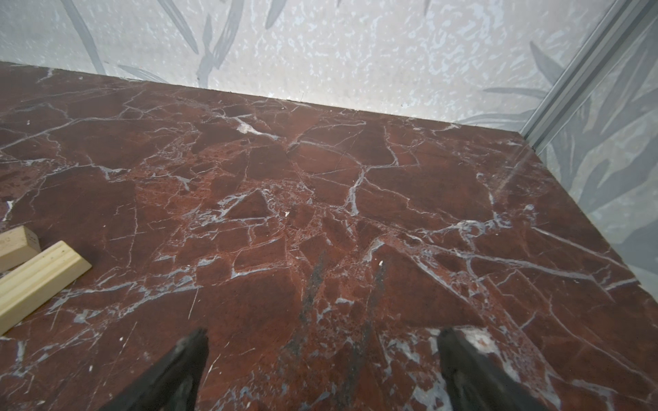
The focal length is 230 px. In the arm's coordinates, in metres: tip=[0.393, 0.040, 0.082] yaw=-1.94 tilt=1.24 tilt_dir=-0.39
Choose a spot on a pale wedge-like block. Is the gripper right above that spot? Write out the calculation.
Pale wedge-like block: at (51, 270)
Where the gripper would land: (310, 380)
Offset right in the image: about -0.193 m
Offset up in the image: about 0.060 m
Image right, in the arm's axes = (cos(yaw), sin(yaw)) = (cos(-1.94), sin(-1.94)) = (-0.361, -0.933)
Image up, in the arm's axes = (-sin(yaw), cos(yaw)) = (0.933, -0.361)
Move = offset right * image right + offset up * image up = -0.193 * (-0.361, -0.933) + 0.060 * (0.933, -0.361) = (0.126, 0.158) m
Target = tip + move = (0.393, 0.040) + (0.126, 0.158) = (0.519, 0.198) m
Distance to move = sqrt(0.126^2 + 0.158^2) = 0.202 m
Lined up (within 0.02 m)? 0.202 >= 0.02, so no
